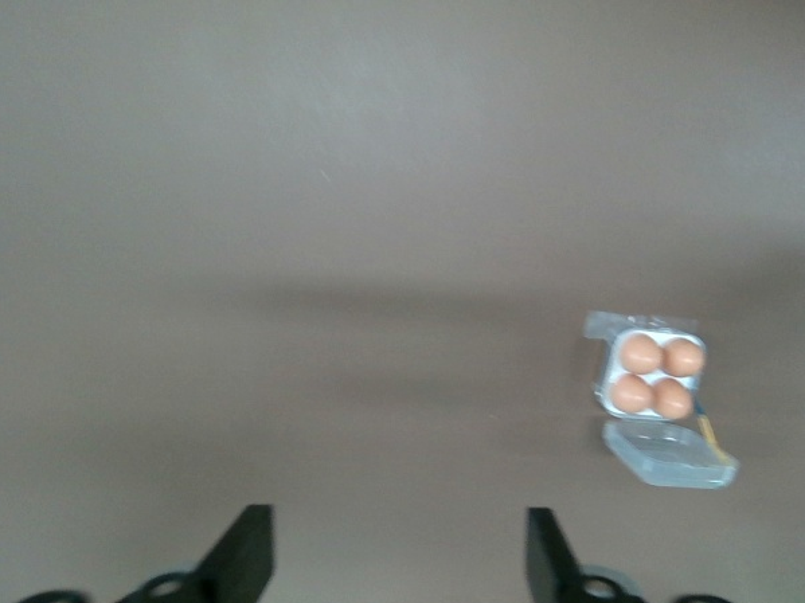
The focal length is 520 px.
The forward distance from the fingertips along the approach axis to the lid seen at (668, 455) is 34.0 cm.
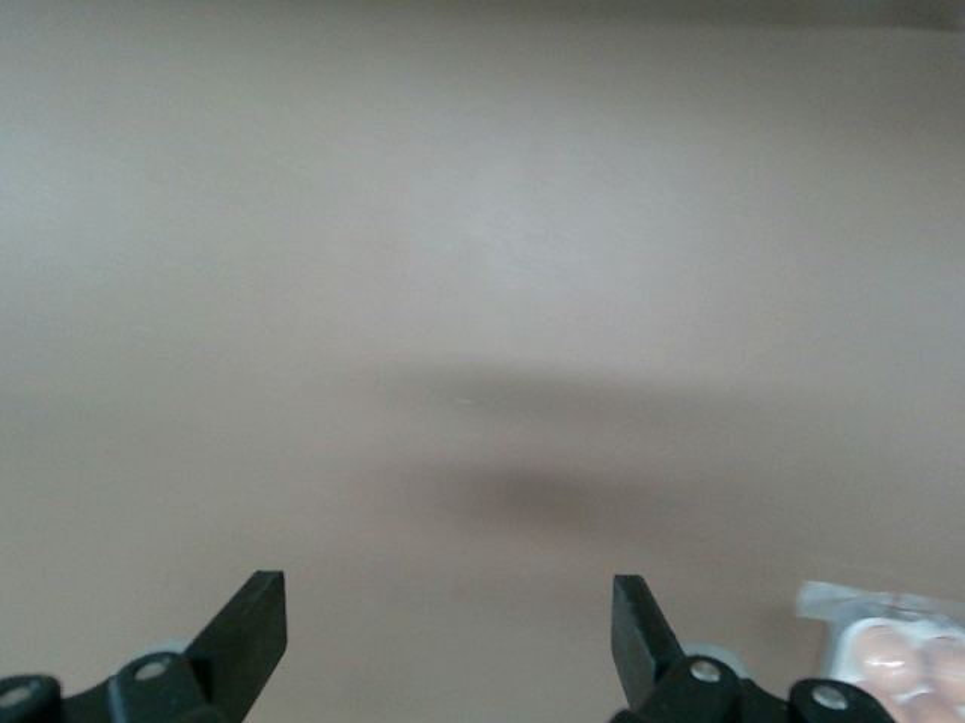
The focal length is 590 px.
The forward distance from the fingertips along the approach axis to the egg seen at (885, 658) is 24.3 cm.
